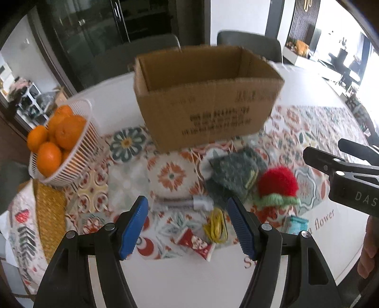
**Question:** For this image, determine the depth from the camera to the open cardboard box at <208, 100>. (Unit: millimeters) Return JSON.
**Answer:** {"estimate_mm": 189}

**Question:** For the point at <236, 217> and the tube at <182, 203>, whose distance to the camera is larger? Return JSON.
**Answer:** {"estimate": "tube at <182, 203>"}

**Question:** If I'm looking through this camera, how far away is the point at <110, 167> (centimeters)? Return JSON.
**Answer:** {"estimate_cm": 29.2}

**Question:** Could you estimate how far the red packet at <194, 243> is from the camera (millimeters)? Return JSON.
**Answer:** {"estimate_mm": 207}

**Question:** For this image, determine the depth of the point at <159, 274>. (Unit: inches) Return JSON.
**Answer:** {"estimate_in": 7.8}

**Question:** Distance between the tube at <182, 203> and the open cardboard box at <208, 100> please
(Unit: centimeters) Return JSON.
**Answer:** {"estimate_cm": 16.9}

